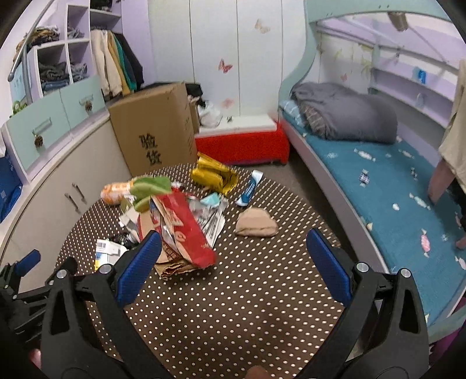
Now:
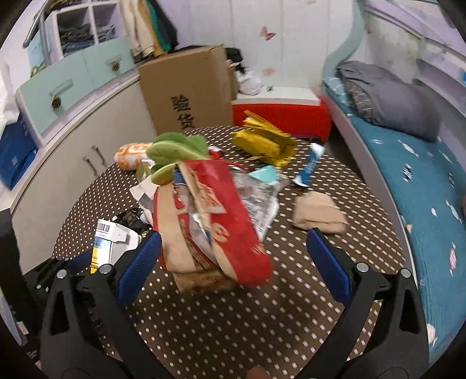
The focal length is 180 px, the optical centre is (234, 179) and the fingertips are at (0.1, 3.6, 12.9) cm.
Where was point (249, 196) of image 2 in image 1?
[200, 215]
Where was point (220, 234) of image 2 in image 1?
[180, 237]
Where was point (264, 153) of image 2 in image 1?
[212, 184]
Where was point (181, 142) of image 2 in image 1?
[152, 183]
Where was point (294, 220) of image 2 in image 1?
[236, 229]
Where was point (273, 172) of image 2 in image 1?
[217, 197]
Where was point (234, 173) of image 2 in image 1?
[189, 201]
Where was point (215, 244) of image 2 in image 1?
[177, 242]
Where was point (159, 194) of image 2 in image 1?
[141, 218]
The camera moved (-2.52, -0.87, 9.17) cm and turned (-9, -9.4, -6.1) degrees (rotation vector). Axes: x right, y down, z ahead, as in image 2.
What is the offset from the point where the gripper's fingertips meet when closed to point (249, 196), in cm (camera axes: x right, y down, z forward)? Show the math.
Same point in image 1: (200, 215)
Lens distortion: too large to triangulate
Estimated depth ≈ 17.4 cm
Right of the camera = (x − centre x) × depth / focal length = (249 − 234) × 17.4 / 180 = 1.4 cm
Down from the camera = (y − centre y) × depth / focal length = (196 − 179) × 17.4 / 180 = 1.6 cm
Offset = (right, down, depth) − fingertips = (1.4, 1.6, 17.4) − (0.1, 3.6, 12.9) = (1.3, -2.0, 4.5) cm
Would the fingertips close on that exact spot? no
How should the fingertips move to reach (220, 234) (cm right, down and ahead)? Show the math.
Same point in image 1: (180, 237)
Lens distortion: too large to triangulate
Estimated depth ≈ 12.1 cm
Right of the camera ≈ -0.9 cm
Down from the camera ≈ 3.9 cm
Offset = (right, down, depth) − fingertips = (-0.9, 3.9, 12.1) − (0.1, 3.6, 12.9) = (-1.0, 0.3, -0.8) cm
Would the fingertips close on that exact spot? yes
